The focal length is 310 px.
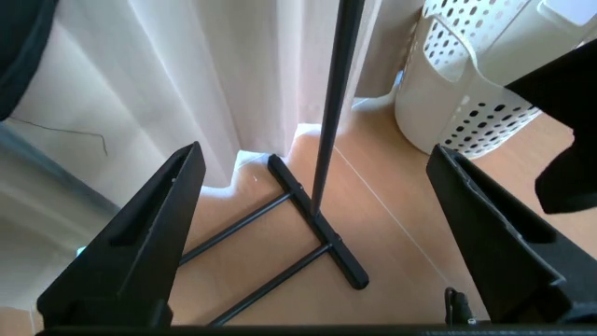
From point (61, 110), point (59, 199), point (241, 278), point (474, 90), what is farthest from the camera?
point (241, 278)

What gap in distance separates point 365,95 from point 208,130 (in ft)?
1.763

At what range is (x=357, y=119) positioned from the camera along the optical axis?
959mm

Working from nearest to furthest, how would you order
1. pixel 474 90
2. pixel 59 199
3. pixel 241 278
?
pixel 59 199, pixel 474 90, pixel 241 278

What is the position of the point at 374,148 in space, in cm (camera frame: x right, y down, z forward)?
(23.3, -5.6, 90.4)

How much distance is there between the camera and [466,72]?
57.7 centimetres

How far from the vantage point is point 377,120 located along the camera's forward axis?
0.956m

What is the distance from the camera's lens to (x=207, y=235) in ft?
2.545

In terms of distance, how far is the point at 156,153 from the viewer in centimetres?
63.3

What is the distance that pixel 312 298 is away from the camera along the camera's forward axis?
2.306ft

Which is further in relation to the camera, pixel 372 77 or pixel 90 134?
pixel 372 77

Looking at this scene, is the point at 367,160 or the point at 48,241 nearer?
the point at 48,241

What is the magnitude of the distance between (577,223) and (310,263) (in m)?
0.712

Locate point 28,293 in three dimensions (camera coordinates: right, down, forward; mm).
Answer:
(-573, 270, 651)

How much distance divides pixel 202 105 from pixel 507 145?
0.882m

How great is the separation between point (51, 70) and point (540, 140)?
1.182m

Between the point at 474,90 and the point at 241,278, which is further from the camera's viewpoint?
the point at 241,278

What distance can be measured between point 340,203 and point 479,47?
629mm

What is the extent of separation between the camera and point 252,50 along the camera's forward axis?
527 millimetres

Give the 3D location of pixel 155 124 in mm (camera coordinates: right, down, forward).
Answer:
(-255, -79, 554)

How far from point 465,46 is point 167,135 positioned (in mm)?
570

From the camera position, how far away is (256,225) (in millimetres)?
788

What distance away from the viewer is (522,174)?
86.3 centimetres
